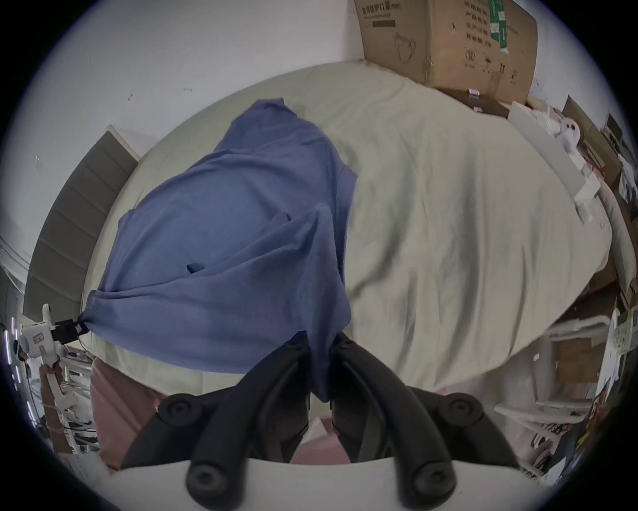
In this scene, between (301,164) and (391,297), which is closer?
(391,297)

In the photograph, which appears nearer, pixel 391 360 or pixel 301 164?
pixel 391 360

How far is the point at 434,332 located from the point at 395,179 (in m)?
0.170

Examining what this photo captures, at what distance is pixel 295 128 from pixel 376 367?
0.340 m

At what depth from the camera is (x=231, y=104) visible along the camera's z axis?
0.531 m

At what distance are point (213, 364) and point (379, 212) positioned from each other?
23.7 cm

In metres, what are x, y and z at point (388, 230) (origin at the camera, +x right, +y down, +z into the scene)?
(0.068, -0.025, 0.177)

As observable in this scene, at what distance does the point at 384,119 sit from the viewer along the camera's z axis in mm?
263

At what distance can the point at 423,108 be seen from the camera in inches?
10.50

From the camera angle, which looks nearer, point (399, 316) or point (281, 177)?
point (399, 316)

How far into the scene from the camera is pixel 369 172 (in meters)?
0.214

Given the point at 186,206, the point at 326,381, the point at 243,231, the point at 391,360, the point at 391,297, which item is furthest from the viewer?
the point at 186,206

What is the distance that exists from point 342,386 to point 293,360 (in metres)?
0.026

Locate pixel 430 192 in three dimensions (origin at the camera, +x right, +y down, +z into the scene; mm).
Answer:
(127, -72, 184)

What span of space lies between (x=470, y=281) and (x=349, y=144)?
236mm

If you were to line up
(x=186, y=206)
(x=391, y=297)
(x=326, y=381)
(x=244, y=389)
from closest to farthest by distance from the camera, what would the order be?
(x=244, y=389), (x=326, y=381), (x=391, y=297), (x=186, y=206)

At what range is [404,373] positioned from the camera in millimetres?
122

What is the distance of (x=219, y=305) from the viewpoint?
179 millimetres

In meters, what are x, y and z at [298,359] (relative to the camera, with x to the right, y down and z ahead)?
(-0.009, 0.046, 0.076)

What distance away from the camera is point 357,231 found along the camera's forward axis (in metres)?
0.185

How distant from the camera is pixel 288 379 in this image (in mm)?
63

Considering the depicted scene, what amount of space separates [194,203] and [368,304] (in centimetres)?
27.3

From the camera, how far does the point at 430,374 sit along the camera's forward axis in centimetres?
11.8
